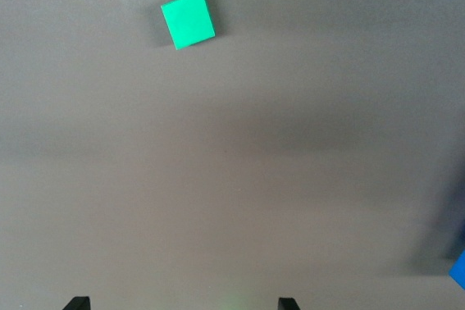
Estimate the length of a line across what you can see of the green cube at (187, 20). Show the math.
True span ≈ 3.6 cm
Opposite edges: (167, 27), (210, 13)
Span in pixels = sqrt((210 - 167)^2 + (27 - 13)^2) = 45 px
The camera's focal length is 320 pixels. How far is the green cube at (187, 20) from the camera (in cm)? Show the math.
Distance = focal length * true span / span in pixels = 320 * 3.6 / 45 = 25.6 cm
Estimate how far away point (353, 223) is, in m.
0.42
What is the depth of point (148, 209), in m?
0.41
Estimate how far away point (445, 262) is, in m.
0.46
